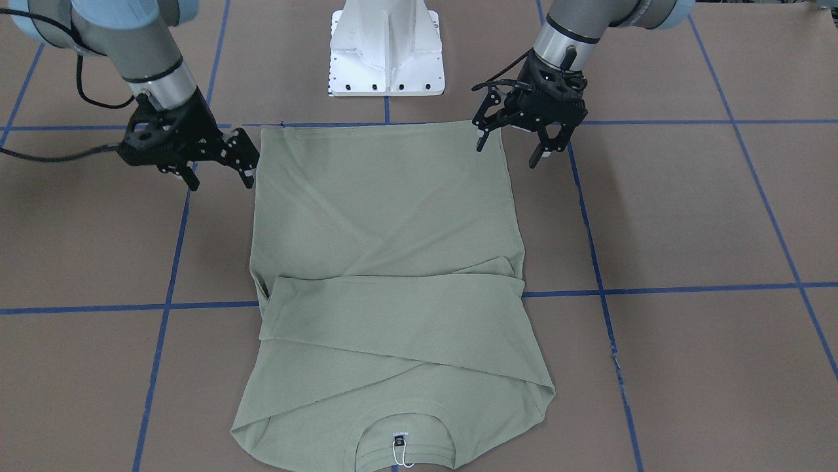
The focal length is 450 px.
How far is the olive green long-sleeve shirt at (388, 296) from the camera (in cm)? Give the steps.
Edges: (254, 296), (522, 296)
True size ≈ 48.3 cm
Size in the image = 522 − 254 = 268 px
Depth = focal length × true size ÷ size in the image = 450 × 48.3 ÷ 268 = 81.1 cm
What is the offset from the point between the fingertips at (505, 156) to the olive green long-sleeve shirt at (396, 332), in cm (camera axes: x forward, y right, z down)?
6.6, -18.0, 29.9
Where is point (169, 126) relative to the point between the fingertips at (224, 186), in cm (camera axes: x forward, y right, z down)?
-15.9, 0.0, -5.7
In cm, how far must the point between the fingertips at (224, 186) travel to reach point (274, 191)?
18.5
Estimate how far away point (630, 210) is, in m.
0.934
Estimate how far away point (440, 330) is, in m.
0.806
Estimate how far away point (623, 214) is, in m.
0.927
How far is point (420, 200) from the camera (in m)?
0.915
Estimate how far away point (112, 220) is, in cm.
87.6
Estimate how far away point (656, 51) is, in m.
1.131
